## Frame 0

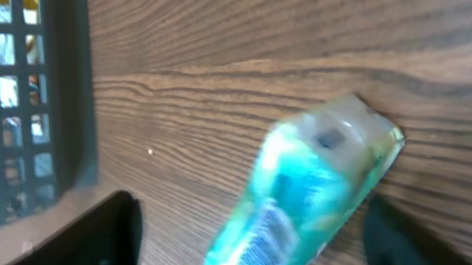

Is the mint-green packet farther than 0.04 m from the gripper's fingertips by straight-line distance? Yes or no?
no
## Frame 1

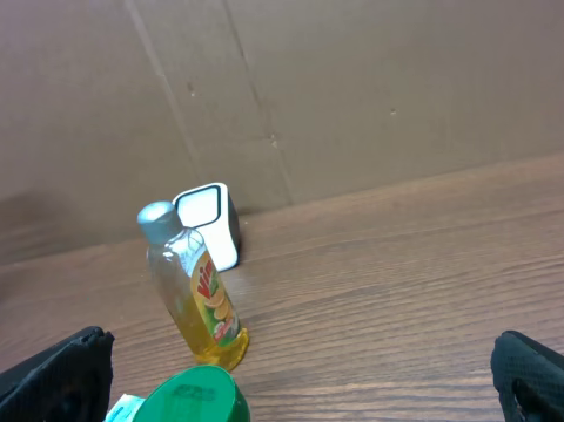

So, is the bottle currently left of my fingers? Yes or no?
yes
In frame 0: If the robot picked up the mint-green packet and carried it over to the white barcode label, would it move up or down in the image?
down
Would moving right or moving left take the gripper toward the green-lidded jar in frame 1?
left
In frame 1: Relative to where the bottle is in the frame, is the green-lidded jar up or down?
down
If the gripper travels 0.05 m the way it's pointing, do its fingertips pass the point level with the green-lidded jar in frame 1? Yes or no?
no
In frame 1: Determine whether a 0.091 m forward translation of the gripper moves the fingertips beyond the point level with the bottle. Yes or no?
no
